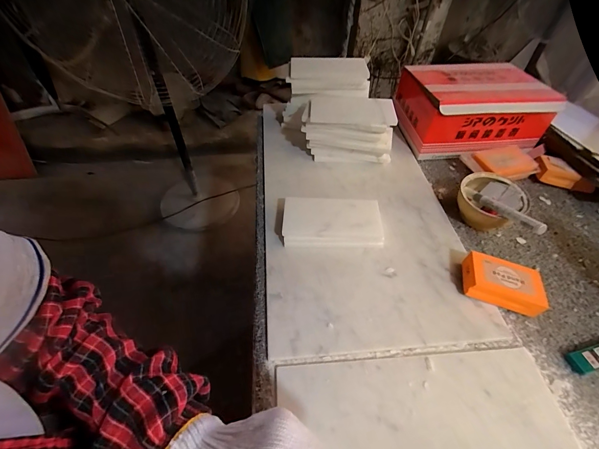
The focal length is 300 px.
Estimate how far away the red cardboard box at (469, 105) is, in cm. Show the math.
Edge pixels: (394, 107), (566, 101)
Physical span ≈ 35.8 cm
Apparent span = √((566 − 394)² + (107 − 101)²) = 172 px
Distance = focal length × physical span / apparent span = 300 × 35.8 / 172 = 62.4 cm
